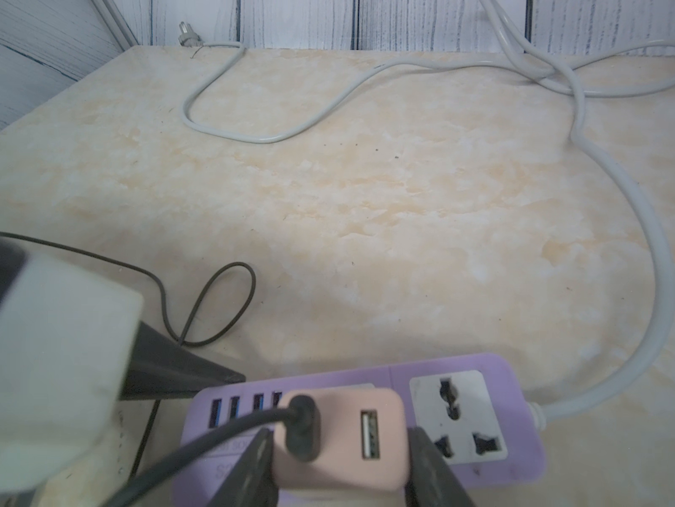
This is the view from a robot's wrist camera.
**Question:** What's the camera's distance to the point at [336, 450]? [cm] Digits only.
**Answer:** 7.0

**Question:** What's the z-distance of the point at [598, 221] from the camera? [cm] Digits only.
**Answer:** 19.0

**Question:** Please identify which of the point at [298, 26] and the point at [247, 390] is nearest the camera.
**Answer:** point at [247, 390]

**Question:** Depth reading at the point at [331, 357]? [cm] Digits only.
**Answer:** 16.5

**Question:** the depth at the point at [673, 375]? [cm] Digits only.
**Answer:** 13.5

